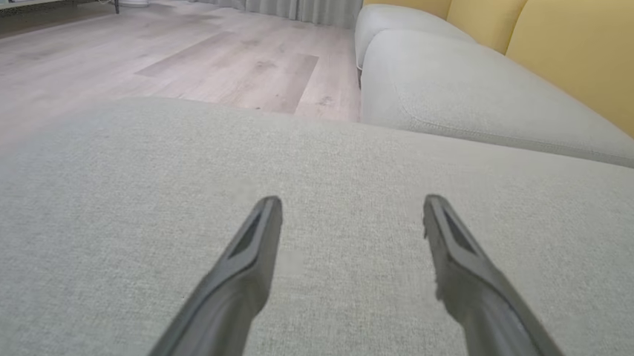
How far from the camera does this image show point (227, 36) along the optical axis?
8.268 feet

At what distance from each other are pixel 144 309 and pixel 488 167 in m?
0.36

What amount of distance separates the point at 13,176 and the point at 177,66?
64.15 inches

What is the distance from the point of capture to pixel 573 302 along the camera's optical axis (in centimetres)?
23.6

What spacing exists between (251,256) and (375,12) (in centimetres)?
228.2

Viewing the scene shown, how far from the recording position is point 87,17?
242.9cm

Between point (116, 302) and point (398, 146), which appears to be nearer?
point (116, 302)

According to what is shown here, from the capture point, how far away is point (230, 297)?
0.240ft

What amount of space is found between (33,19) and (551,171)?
2.81 meters

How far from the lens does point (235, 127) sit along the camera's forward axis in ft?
1.41

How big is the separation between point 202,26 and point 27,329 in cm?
285.1

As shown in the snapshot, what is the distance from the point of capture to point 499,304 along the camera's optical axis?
0.07 metres

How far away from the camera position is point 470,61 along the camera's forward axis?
103.1 centimetres

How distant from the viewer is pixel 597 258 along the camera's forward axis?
0.28 m

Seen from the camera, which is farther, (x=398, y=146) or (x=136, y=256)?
(x=398, y=146)

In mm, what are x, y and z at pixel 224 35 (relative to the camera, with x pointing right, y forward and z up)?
(-621, 2506, 966)

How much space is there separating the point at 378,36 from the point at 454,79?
0.76 m

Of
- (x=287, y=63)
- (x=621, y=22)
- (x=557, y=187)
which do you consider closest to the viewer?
(x=557, y=187)

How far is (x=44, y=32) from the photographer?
2005 mm

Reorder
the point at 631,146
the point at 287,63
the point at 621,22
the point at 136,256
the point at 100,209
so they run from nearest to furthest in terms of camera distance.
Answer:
the point at 136,256
the point at 100,209
the point at 631,146
the point at 621,22
the point at 287,63

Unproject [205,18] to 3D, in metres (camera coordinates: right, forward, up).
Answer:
(-0.887, 2.960, 1.281)

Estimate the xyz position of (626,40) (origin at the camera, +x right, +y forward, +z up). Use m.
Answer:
(0.787, 0.830, 0.352)

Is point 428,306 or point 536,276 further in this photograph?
point 536,276
